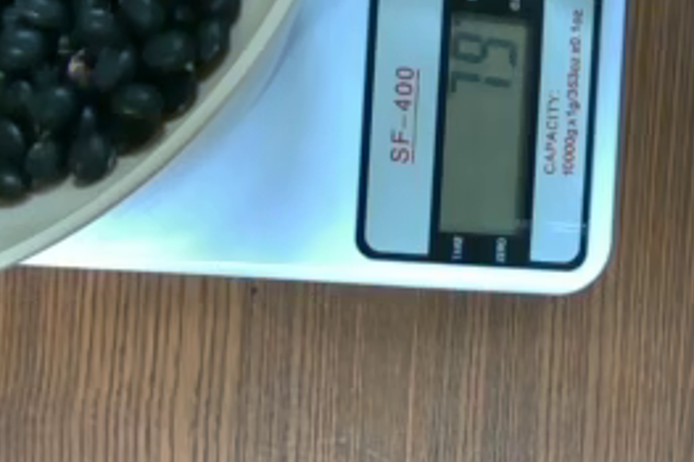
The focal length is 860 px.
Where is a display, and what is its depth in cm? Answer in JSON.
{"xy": [481, 209], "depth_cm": 20.3}
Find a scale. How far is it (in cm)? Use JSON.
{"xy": [410, 167], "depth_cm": 20.0}
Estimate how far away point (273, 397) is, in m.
0.221
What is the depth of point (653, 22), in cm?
22.0
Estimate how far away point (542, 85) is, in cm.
20.4
